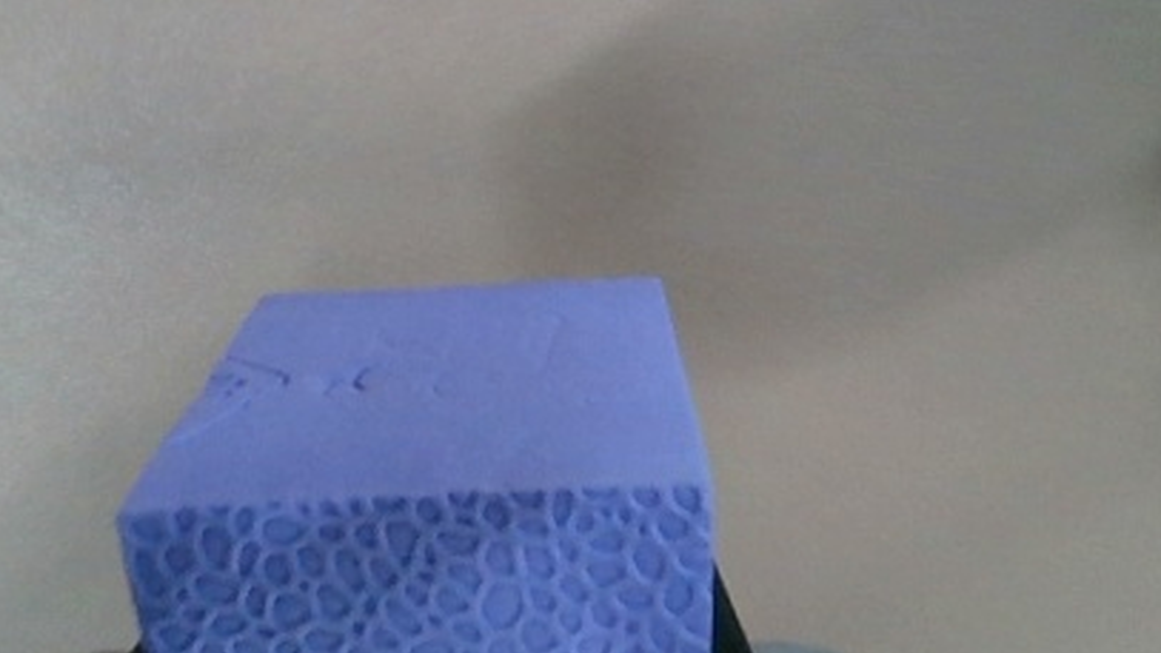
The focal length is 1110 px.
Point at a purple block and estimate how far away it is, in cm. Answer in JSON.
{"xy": [420, 560], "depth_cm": 10.9}
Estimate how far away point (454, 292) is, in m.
0.161
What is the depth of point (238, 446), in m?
0.119
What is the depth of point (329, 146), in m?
0.225
